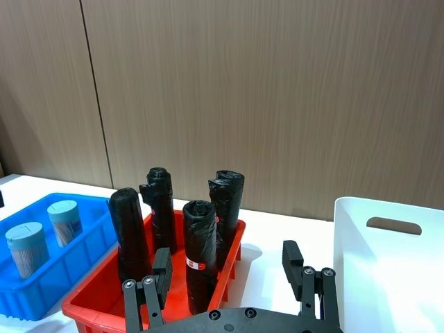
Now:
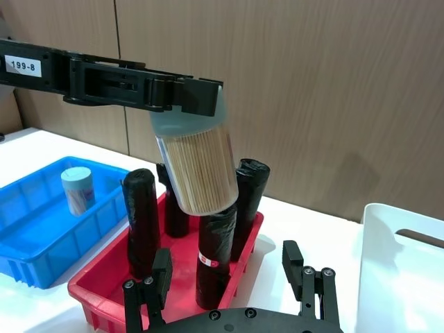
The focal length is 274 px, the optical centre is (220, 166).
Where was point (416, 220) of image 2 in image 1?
[381, 207]
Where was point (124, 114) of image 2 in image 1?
[105, 149]
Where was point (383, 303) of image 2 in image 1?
[365, 289]
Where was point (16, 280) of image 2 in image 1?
[7, 316]
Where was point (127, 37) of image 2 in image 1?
[103, 78]
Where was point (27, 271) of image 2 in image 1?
[18, 302]
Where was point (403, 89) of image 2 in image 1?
[351, 96]
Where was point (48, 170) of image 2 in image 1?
[33, 207]
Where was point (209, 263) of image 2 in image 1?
[197, 267]
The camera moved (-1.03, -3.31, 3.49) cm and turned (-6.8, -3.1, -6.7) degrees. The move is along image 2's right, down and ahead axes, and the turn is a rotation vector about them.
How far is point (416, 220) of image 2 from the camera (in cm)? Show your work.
Match in image 1: (381, 207)
Lens distortion: small
Corrected for the turn = (381, 207) rotated by (6.8, 3.1, 6.7) degrees = (395, 195)
Parallax in y = 195 - 220 = -25 px
Pixels from centre = 195 - 166 = 29 px
Depth = (focal length * move down - pixels from centre * move ahead) / parallax = (274 * (-3.31) - 29 * 3.49) / (-25) = (-906.94 - 101.21) / (-25) = -1008.15 / (-25) = 40.3 cm
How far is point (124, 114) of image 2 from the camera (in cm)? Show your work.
Match in image 1: (105, 149)
Lens distortion: small
Corrected for the turn = (105, 149) rotated by (6.8, 3.1, 6.7) degrees = (125, 104)
Parallax in y = 104 - 114 = -10 px
Pixels from centre = 104 - 166 = -62 px
Depth = (focal length * move down - pixels from centre * move ahead) / parallax = (274 * (-3.31) - (-62) * 3.49) / (-10) = (-906.94 - (-216.38)) / (-10) = -690.56 / (-10) = 69.1 cm
